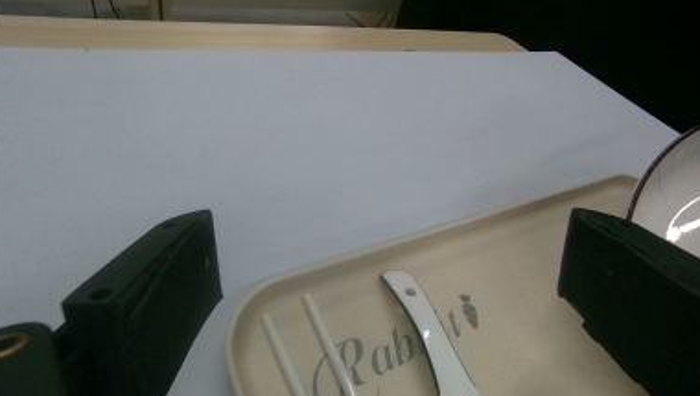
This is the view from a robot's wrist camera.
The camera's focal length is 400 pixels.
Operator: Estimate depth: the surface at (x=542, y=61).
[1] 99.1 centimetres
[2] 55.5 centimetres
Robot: [2]
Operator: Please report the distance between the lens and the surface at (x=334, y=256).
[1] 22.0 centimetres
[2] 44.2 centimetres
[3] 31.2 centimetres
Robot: [1]
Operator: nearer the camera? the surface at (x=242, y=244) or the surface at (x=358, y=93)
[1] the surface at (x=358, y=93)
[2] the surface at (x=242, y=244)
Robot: [2]
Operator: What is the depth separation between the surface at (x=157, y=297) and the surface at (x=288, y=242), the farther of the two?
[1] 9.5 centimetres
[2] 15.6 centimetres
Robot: [2]
